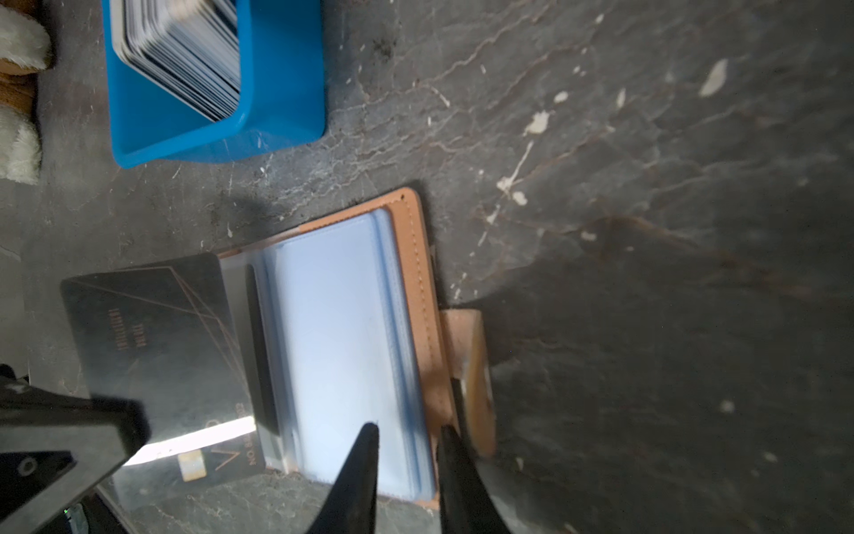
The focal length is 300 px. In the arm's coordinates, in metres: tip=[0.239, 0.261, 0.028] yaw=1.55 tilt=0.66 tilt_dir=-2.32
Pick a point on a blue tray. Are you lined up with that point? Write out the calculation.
Blue tray: pixel (158, 128)
Where the gripper would land, going straight down: (418, 424)
Error right in the picture ≈ -0.113 m
Error up in the picture ≈ 0.106 m
Picture right, in the arm's axes = (cos(yaw), sin(yaw)) = (cos(1.55), sin(1.55)) = (0.021, 1.000)
Picture up, in the arm's axes = (-sin(yaw), cos(yaw)) = (-1.000, 0.021)
Move = error right · picture right + error up · picture up = -0.113 · (0.021, 1.000) + 0.106 · (-1.000, 0.021) = (-0.108, -0.111) m
Goal = tip + move = (0.239, 0.261) + (-0.108, -0.111) = (0.131, 0.150) m
Length of the move = √((-0.108)² + (-0.111)²) = 0.155 m
Lined up (within 0.02 m)? 0.155 ≥ 0.02, so no
